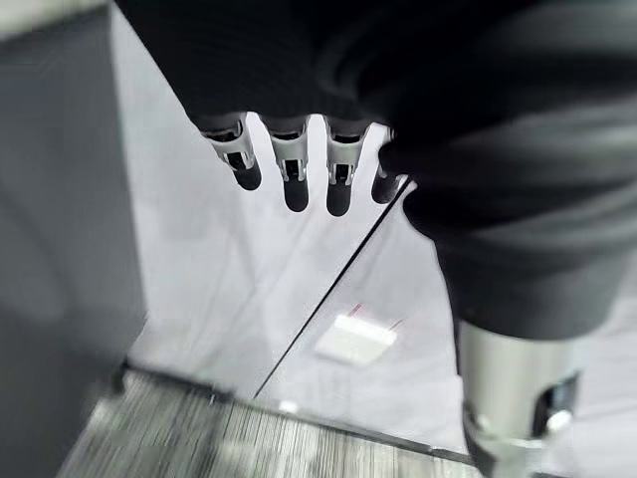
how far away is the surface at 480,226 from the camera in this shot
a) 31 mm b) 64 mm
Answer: b
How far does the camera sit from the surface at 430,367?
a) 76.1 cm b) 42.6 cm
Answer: b
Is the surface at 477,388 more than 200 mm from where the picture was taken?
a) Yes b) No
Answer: b
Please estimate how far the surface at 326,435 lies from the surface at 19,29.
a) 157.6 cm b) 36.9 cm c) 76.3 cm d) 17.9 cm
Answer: c
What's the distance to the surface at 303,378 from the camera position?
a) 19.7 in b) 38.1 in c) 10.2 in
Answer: a
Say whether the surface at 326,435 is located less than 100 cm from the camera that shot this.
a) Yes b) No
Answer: a
